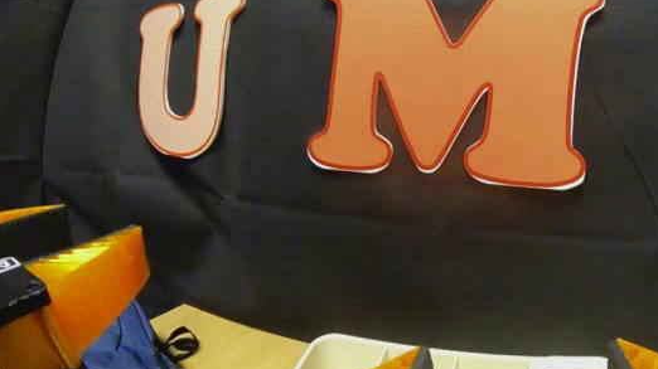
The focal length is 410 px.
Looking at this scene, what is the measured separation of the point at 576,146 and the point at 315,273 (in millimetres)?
448

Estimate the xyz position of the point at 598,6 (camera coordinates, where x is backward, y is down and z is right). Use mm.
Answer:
(-365, -256, 304)

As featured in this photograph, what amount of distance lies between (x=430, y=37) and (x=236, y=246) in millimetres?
501

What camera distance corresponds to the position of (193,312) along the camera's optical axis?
85.7 centimetres

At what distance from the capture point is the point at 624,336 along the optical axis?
428 mm

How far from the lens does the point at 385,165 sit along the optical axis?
532 mm

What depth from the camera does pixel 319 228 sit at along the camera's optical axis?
0.610 m

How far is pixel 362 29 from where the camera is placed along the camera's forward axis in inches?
20.02

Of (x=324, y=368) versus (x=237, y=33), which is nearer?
(x=324, y=368)

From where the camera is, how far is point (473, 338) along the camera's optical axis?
0.542m

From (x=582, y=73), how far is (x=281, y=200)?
1.559 ft

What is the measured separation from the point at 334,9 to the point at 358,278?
445 mm

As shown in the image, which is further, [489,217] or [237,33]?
[237,33]

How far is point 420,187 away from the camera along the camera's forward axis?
51.7 cm

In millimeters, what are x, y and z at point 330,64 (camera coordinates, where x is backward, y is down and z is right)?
(-543, -184, -7)

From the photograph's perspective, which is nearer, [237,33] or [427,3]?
[427,3]

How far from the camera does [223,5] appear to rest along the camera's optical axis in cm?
59.2

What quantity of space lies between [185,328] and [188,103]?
1.558ft

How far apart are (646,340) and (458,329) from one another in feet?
0.956

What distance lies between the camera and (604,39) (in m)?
0.372

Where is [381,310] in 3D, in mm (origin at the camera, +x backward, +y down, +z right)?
(-605, 222, 70)
